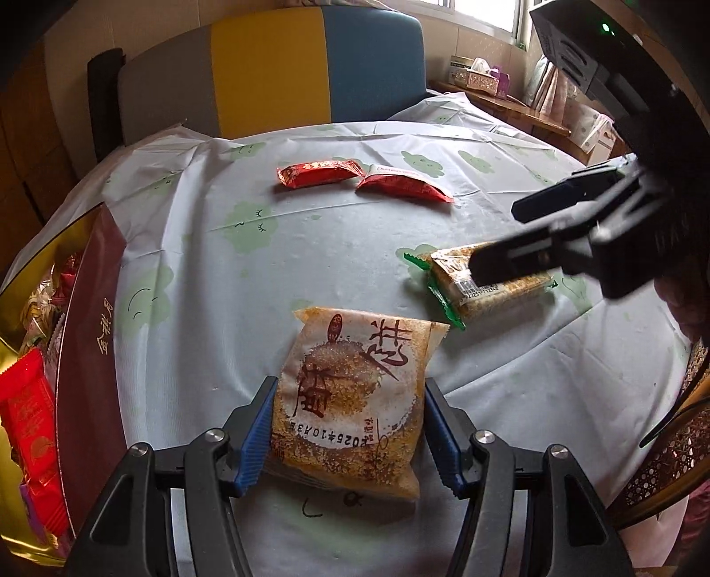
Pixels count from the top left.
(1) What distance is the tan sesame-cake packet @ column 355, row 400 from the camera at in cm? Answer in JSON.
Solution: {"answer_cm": 9.7}
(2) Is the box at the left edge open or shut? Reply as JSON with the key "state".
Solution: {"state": "open"}
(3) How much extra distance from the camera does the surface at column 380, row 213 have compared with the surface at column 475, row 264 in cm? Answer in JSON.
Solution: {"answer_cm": 10.1}
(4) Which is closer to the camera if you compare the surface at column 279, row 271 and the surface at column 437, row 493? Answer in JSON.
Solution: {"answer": "surface at column 437, row 493"}
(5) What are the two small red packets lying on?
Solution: a pale cover with green cartoon shapes
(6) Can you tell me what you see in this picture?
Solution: Your gripper's jaws are around a tan snack packet with Chinese writing, over a pale covered surface with other wrapped snacks, a box of wrapped items on the left, and another black gripper-like device on the right.
